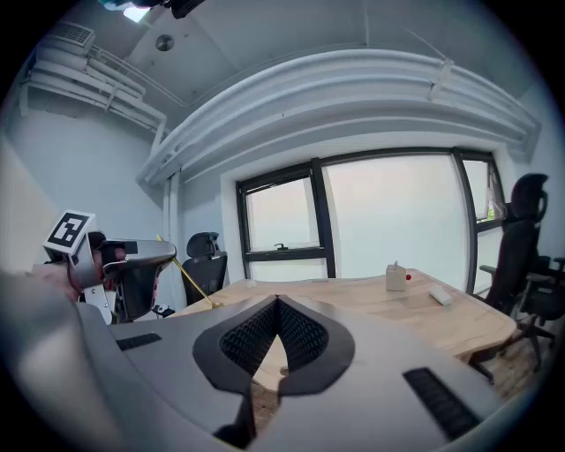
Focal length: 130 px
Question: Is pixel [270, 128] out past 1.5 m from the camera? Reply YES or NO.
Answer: NO.

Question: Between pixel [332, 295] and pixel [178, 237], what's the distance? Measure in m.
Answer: 1.664 m.

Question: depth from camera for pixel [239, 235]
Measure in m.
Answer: 1.393 m.

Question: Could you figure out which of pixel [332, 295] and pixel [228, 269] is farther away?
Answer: Pixel [228, 269].

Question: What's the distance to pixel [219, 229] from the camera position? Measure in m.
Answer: 1.194 m.

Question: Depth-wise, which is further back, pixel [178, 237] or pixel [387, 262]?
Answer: Pixel [178, 237].

